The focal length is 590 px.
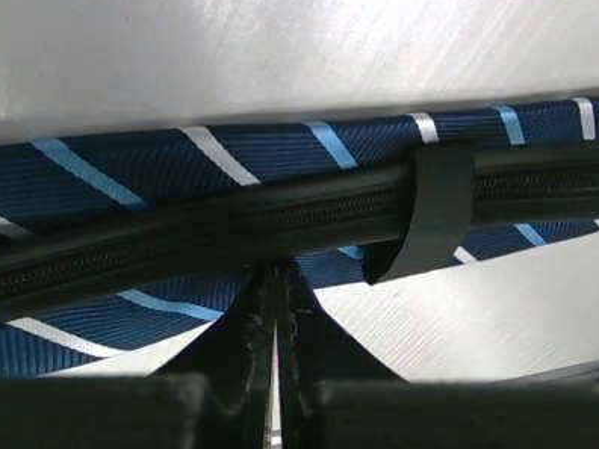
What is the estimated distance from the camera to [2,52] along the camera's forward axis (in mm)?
81

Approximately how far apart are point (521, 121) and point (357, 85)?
46 millimetres

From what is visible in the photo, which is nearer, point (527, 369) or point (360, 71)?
point (360, 71)

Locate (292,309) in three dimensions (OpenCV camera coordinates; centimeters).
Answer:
(-0.1, 1.5, 11.1)

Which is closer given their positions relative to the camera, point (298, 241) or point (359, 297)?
point (298, 241)

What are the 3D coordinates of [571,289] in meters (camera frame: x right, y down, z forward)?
(0.117, 0.027, 0.262)

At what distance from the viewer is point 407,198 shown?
131 millimetres

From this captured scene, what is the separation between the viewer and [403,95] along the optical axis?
11.9cm

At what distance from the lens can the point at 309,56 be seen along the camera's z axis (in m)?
0.102

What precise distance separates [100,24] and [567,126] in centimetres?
11.2

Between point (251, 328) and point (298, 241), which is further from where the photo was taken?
point (298, 241)

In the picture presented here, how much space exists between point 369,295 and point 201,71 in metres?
0.108

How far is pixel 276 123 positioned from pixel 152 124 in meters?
0.024

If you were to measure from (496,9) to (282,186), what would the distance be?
0.052m

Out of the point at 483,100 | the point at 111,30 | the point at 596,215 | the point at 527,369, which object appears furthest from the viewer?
the point at 527,369

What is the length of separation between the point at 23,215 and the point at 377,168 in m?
0.069

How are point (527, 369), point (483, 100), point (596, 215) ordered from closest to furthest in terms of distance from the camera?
point (483, 100), point (596, 215), point (527, 369)

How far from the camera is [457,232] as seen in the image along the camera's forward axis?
0.458 feet

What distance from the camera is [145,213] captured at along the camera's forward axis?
4.35 inches

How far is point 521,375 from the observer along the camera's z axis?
13.99 inches

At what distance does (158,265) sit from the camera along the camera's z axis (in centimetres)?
11.6

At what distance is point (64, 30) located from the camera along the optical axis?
8.1 centimetres

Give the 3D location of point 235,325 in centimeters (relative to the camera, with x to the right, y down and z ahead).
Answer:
(-1.1, 1.7, 10.1)
